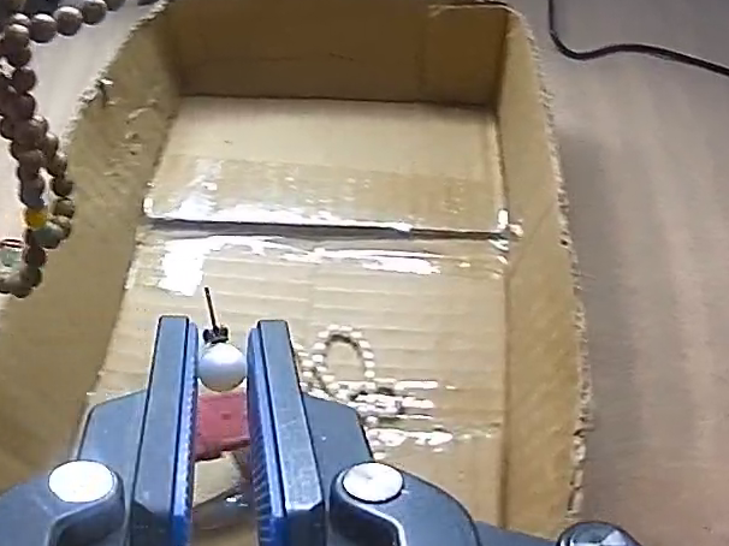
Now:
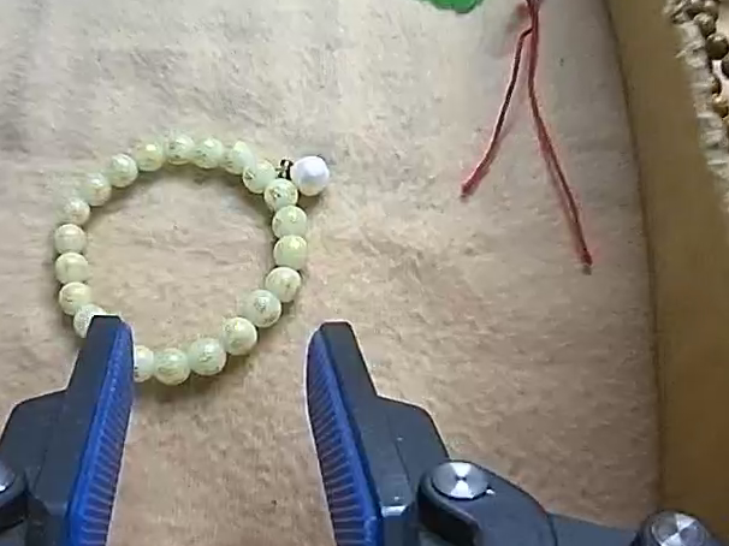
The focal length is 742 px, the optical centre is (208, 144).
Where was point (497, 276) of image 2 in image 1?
out of view
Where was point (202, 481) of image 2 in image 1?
out of view
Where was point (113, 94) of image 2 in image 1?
out of view
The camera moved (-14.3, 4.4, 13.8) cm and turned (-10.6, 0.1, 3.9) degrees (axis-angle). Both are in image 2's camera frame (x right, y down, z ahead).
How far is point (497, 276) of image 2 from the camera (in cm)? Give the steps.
Same point in image 1: out of view, so can't triangulate
Estimated depth ≈ 15.0 cm
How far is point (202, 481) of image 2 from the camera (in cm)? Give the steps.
Same point in image 1: out of view, so can't triangulate
Estimated depth ≈ 14.2 cm
